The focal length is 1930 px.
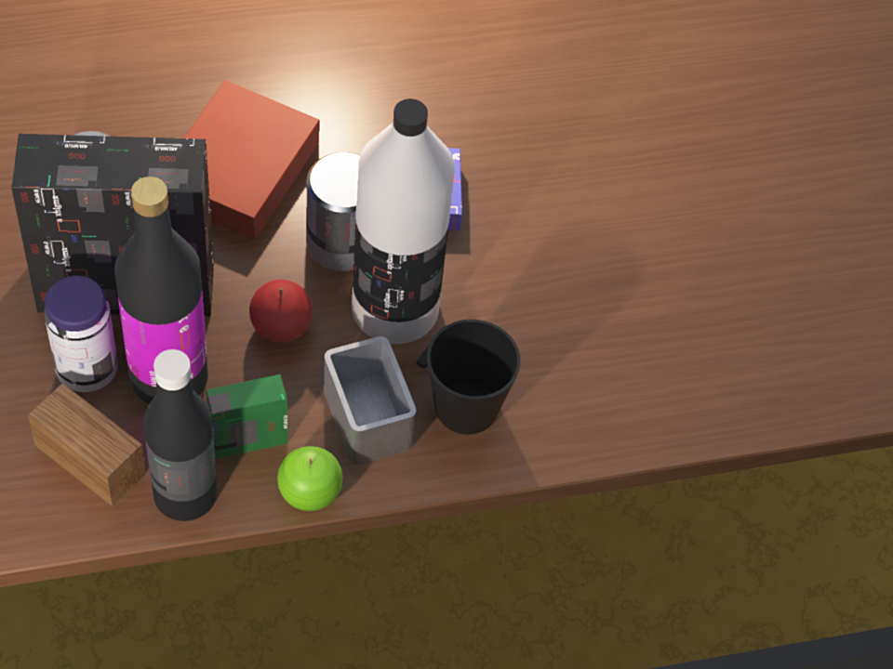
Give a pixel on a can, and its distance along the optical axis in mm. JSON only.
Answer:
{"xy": [332, 210], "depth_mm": 1870}

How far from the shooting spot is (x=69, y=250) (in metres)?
1.820

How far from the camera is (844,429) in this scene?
1899 millimetres

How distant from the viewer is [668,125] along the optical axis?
209.1 centimetres

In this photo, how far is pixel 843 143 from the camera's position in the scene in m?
2.094

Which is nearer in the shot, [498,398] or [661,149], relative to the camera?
[498,398]

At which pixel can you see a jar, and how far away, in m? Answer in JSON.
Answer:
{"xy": [81, 334], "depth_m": 1.776}

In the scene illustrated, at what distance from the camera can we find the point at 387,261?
70.85 inches

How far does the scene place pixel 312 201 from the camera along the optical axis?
74.09 inches

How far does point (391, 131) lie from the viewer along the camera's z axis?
1.700m

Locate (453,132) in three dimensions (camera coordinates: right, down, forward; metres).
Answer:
(0.007, -0.217, 2.067)

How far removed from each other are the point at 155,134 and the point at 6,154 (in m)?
0.157

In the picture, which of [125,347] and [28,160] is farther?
[125,347]

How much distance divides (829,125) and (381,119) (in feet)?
1.605

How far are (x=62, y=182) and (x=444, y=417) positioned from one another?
422 millimetres

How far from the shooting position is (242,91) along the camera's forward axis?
2.027 meters

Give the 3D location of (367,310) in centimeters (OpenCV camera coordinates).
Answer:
(-7.7, -2.3, 188.6)

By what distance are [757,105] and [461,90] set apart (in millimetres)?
326

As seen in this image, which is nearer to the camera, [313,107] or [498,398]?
[498,398]
